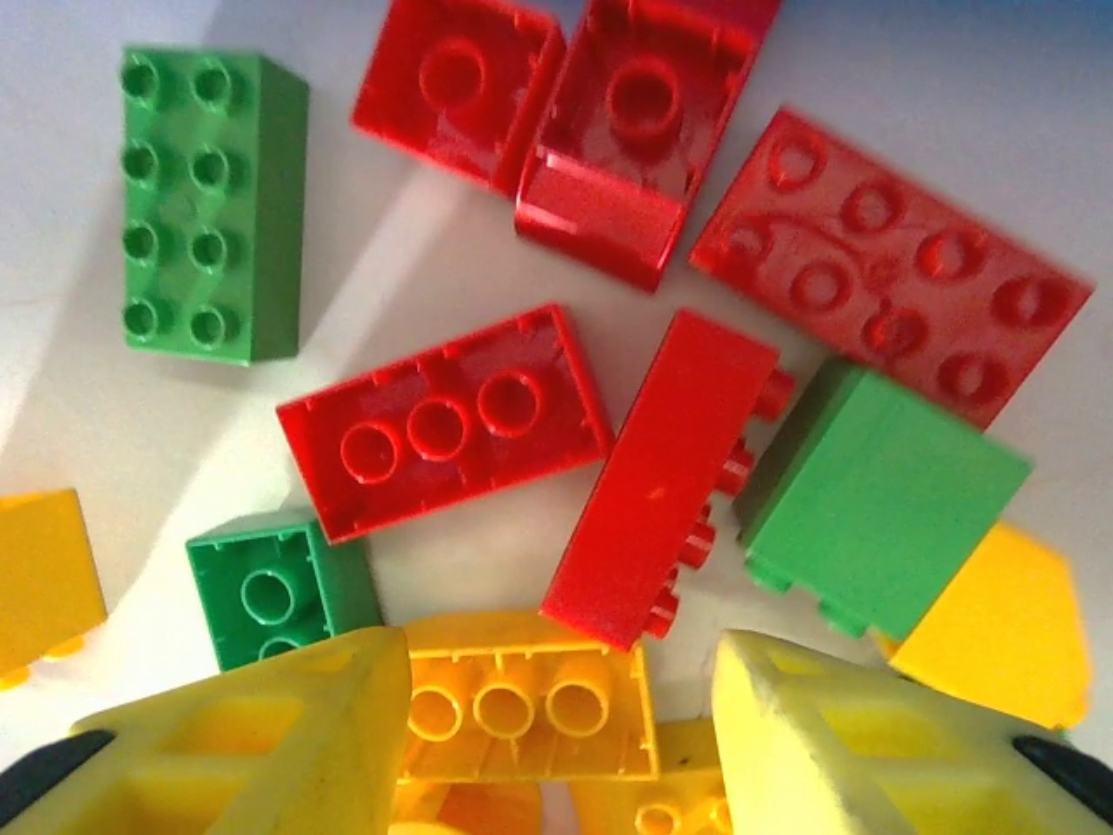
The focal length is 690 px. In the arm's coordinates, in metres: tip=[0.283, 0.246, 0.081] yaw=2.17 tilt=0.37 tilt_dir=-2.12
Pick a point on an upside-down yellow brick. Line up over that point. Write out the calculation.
Upside-down yellow brick: pixel (522, 705)
Spot straight below the gripper: (591, 573)
Gap right in the image ≈ -0.016 m
Gap up in the image ≈ -0.035 m
Image right, in the arm's axes = (cos(yaw), sin(yaw)) = (cos(2.17), sin(2.17)) = (-0.564, 0.826)
Image up, in the arm's axes = (-sin(yaw), cos(yaw)) = (-0.826, -0.564)
Move = gap right × image right + gap up × image up = -0.016 × (-0.564, 0.826) + (-0.035) × (-0.826, -0.564) = (0.038, 0.007) m
New position = tip + move = (0.283, 0.246) + (0.038, 0.007) = (0.321, 0.253) m
Length of the move = √(0.038² + 0.007²) = 0.039 m
Lined up before the move (within 0.02 m)? 0.039 ≥ 0.02, so no
